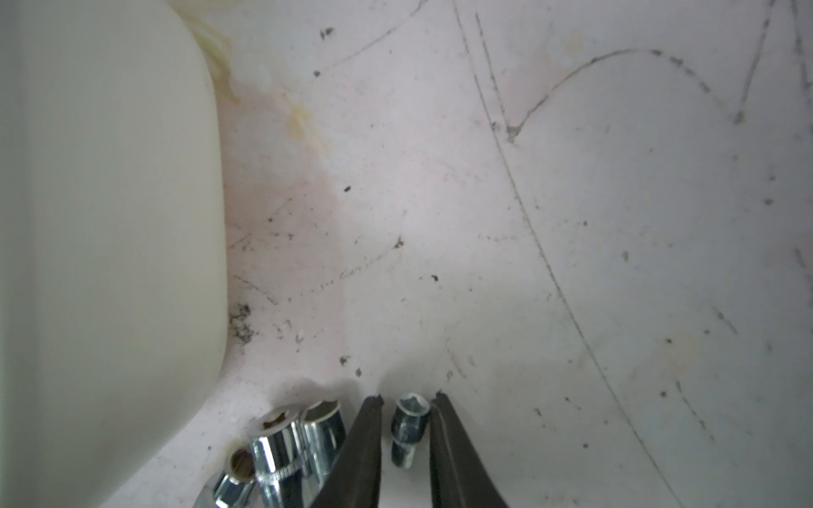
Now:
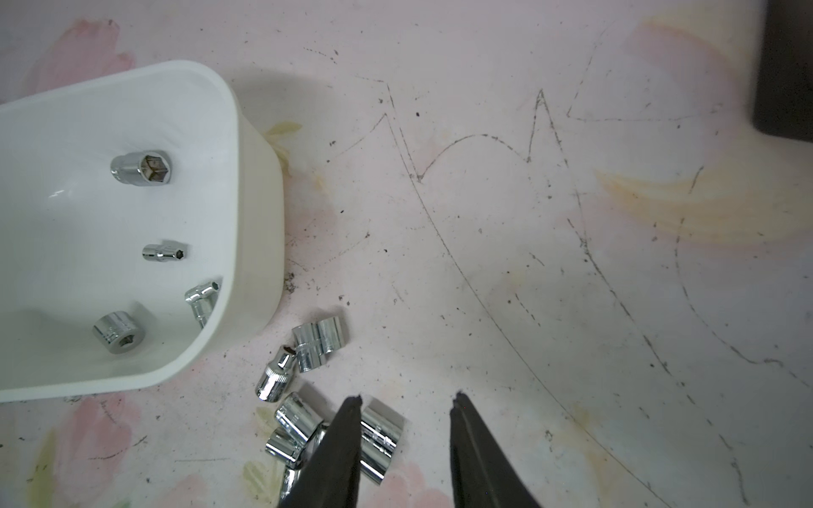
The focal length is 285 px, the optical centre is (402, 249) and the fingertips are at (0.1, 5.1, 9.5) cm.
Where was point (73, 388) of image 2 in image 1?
out of view
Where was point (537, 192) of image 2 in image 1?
[747, 189]
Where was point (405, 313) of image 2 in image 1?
[468, 399]
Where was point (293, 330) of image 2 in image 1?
[251, 438]
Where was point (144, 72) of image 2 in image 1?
out of view
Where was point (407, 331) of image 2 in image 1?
[471, 431]
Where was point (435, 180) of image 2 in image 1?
[544, 141]
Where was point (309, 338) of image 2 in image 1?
[280, 463]
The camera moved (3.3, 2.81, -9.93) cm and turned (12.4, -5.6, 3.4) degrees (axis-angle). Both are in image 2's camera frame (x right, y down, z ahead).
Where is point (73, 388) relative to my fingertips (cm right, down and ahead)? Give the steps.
In image 1: out of view, so can't triangulate
Estimated depth: about 13.4 cm
Right of the camera: about -15.5 cm
Down from the camera: about 6.2 cm
Offset = (right, down, depth) - fingertips = (-15.5, 6.2, 13.4) - (0.1, 5.1, 9.5) = (-15.6, 1.1, 3.9) cm
Between the fingers? no
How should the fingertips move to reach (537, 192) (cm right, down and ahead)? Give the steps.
In image 1: (747, 189)
Lens distortion: small
Without the rotation = (747, 189) rotated by (-12.4, 5.6, -3.4) degrees = (809, 225)
Shift in x = 809 - 537 = 272 px
Pixels from centre = 809 - 402 = 407 px
Depth = (focal length * move right - pixels from centre * move ahead) / shift = (285 * 3.3 - 407 * (-9.93)) / 272 = (940.5 - (-4041.51)) / 272 = 4982.01 / 272 = 18.3 cm
Right of the camera: about 8.7 cm
Down from the camera: about -3.4 cm
Offset = (right, down, depth) - fingertips = (8.7, -3.4, 18.3) - (0.1, 5.1, 9.5) = (8.6, -8.5, 8.8) cm
Between the fingers? no
